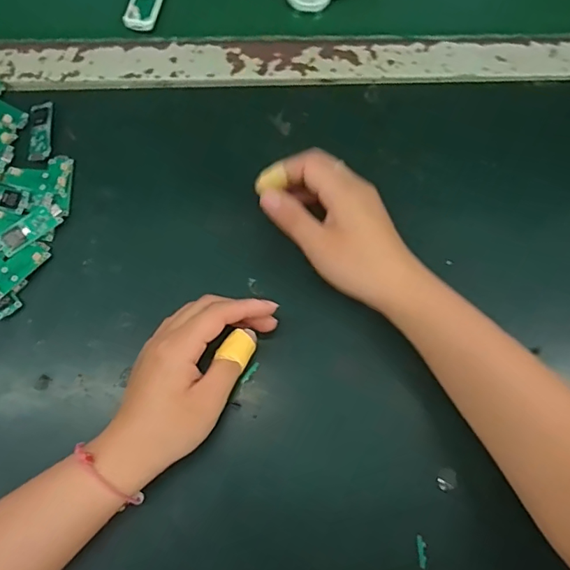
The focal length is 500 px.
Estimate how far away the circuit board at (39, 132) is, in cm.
40.3
